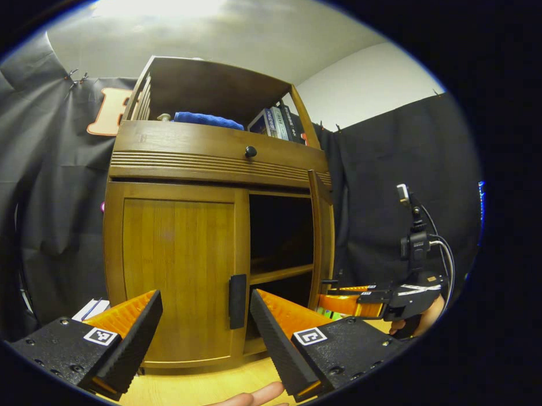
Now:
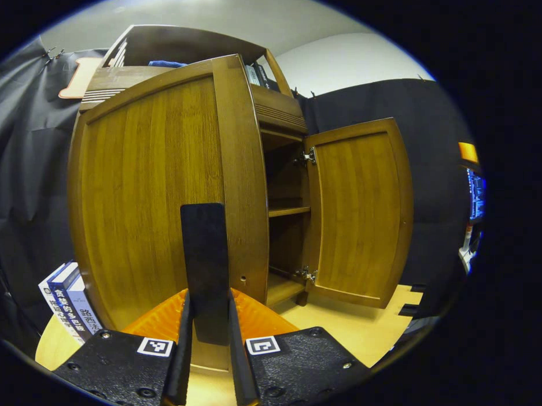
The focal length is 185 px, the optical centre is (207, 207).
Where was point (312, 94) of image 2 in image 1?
[337, 127]
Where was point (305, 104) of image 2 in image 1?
[331, 140]
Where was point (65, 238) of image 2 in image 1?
[93, 272]
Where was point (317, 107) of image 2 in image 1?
[343, 143]
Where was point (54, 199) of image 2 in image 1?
[85, 236]
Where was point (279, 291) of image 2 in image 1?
hidden
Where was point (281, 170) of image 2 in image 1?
[304, 225]
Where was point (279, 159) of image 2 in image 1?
[303, 213]
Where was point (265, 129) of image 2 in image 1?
[291, 192]
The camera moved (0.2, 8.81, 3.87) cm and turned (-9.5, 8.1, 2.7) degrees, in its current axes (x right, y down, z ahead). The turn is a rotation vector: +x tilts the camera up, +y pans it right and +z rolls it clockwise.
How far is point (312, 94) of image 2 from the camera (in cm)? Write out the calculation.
Same point in image 1: (337, 127)
Lens distortion: too large to triangulate
Estimated depth ≈ 104.4 cm
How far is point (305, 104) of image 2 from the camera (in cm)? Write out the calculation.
Same point in image 1: (331, 140)
Lens distortion: too large to triangulate
Estimated depth ≈ 104.6 cm
